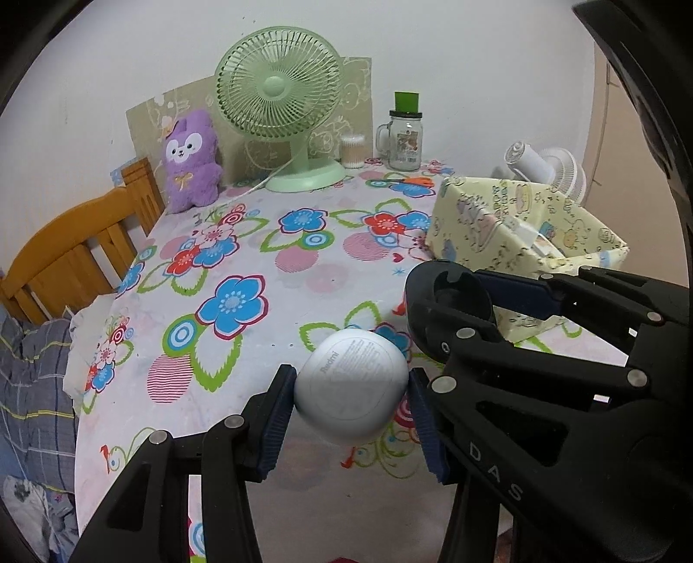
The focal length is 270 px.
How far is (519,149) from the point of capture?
1.847 feet

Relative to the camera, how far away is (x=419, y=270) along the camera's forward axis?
15.3 centimetres

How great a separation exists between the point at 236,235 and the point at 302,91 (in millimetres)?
251

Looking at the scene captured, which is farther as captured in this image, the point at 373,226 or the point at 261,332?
the point at 373,226

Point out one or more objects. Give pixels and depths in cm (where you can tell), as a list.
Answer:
- glass jar (404,138)
- flowered tablecloth (268,255): 32.6 cm
- white rounded case (351,385): 10.2 cm
- yellow cartoon-print box (511,207): 27.6 cm
- green fan (282,99): 31.1 cm
- purple plush toy (191,160): 41.3 cm

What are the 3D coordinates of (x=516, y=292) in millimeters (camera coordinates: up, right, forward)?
(5, 83, 115)

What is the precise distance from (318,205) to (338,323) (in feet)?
0.835

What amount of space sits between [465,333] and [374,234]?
27.6 cm

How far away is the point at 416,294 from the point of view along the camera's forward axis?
13.7 cm

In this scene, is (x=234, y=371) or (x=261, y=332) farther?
(x=261, y=332)

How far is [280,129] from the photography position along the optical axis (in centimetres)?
36.5

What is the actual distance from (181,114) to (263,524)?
2.345 ft

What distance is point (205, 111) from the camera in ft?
1.346

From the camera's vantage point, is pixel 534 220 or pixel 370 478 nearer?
pixel 370 478

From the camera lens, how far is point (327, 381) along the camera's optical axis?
10.3 cm

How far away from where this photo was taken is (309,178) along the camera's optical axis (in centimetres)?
47.0

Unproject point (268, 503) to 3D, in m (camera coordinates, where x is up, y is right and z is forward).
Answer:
(-0.135, -0.055, 0.135)

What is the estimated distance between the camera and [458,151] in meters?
0.670
